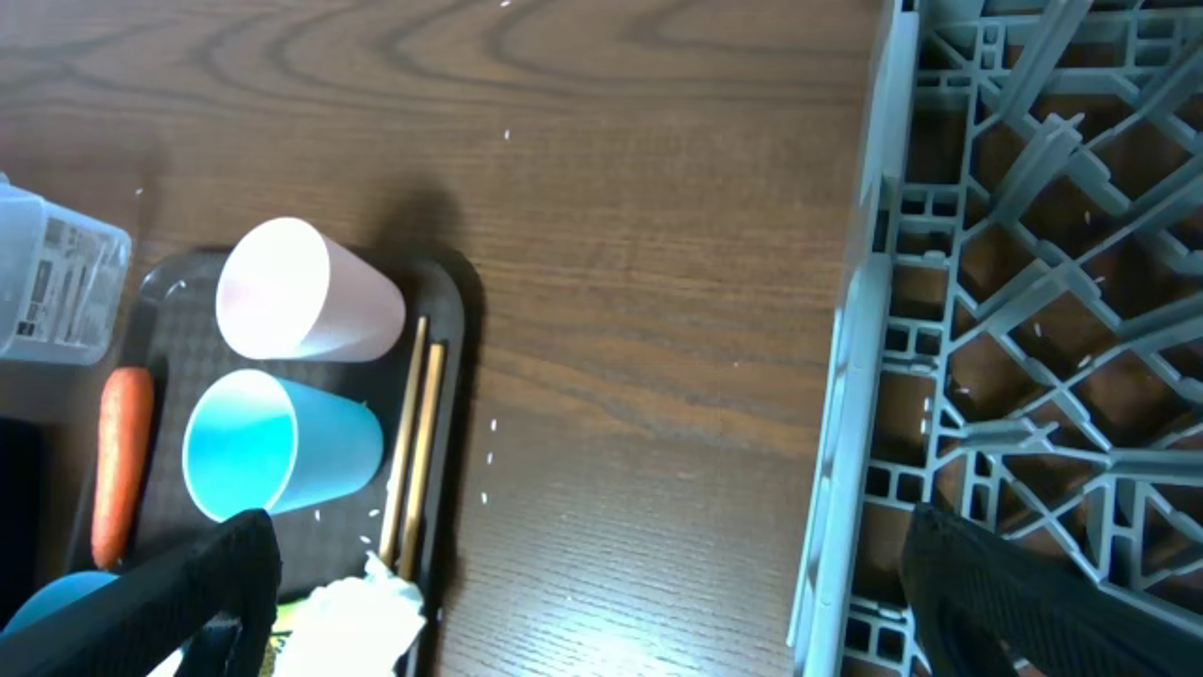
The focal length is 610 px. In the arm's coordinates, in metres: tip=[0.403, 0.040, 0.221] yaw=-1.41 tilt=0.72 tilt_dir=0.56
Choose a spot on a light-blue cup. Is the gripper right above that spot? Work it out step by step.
Light-blue cup: pixel (311, 440)
Going straight down, the gripper lands at: (746, 503)
Offset right in the image: about -0.209 m
Offset up in the image: about 0.030 m
Image right, in the arm's axes = (cos(yaw), sin(yaw)) = (cos(-1.41), sin(-1.41)) = (0.160, -0.987)
Image up, in the arm's axes = (-sin(yaw), cos(yaw)) = (0.987, 0.160)
Move = offset right * image right + offset up * image up = -0.209 * (0.160, -0.987) + 0.030 * (0.987, 0.160) = (-0.004, 0.211) m
New position = tip + move = (0.403, 0.040) + (-0.004, 0.211) = (0.399, 0.251) m
Length of the move = sqrt((-0.004)^2 + 0.211^2) = 0.211 m
Lined up (within 0.02 m)? 0.211 >= 0.02, so no
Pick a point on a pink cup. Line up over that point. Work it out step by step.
Pink cup: pixel (311, 307)
Going straight down, the gripper lands at: (746, 503)
Offset right in the image: about -0.211 m
Offset up in the image: about 0.099 m
Image right, in the arm's axes = (cos(yaw), sin(yaw)) = (cos(-1.41), sin(-1.41)) = (0.160, -0.987)
Image up, in the arm's axes = (-sin(yaw), cos(yaw)) = (0.987, 0.160)
Move = offset right * image right + offset up * image up = -0.211 * (0.160, -0.987) + 0.099 * (0.987, 0.160) = (0.064, 0.224) m
New position = tip + move = (0.403, 0.040) + (0.064, 0.224) = (0.467, 0.264) m
Length of the move = sqrt(0.064^2 + 0.224^2) = 0.233 m
Lined up already (within 0.02 m)? 0.233 >= 0.02, so no
